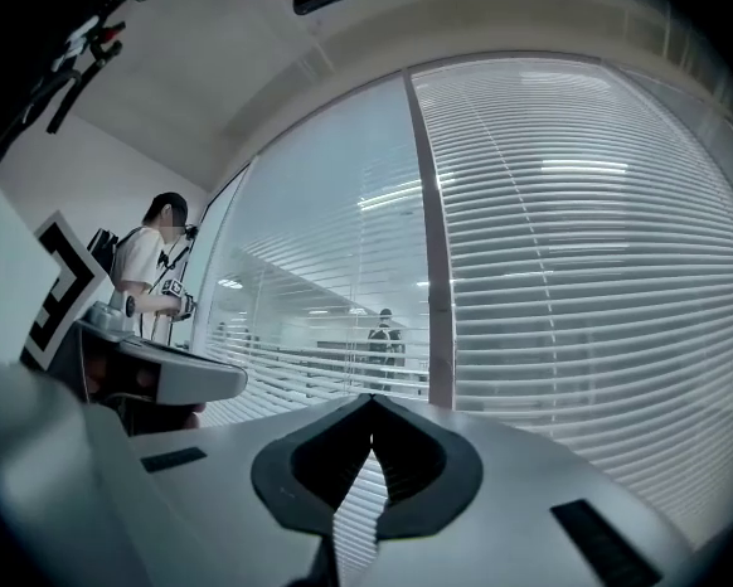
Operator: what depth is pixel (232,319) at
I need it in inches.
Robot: 22.0 in
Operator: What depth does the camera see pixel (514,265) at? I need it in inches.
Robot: 9.5 in
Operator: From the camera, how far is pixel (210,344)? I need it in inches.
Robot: 23.9 in
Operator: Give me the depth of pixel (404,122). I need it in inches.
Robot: 17.2 in
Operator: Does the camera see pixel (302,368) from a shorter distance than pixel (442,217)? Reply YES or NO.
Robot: NO
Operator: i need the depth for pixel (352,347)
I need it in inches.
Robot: 13.2 in
